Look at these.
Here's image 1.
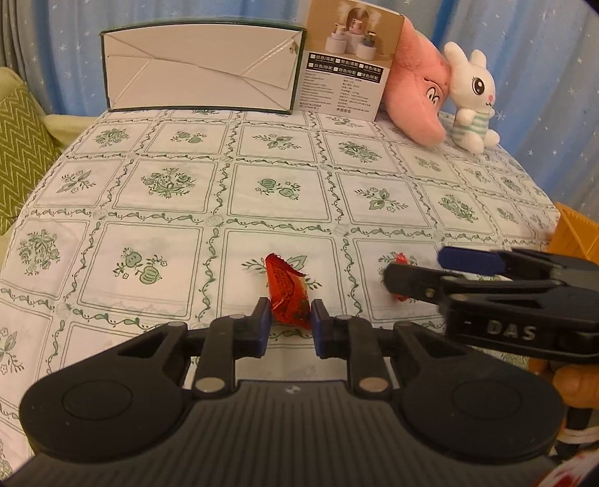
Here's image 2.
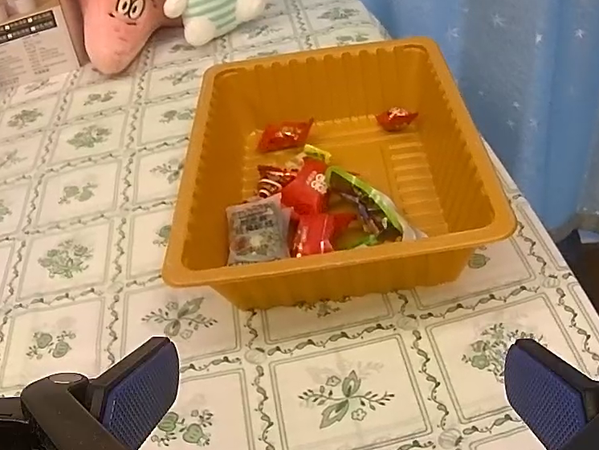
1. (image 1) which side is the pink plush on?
right
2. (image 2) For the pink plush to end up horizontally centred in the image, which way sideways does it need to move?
right
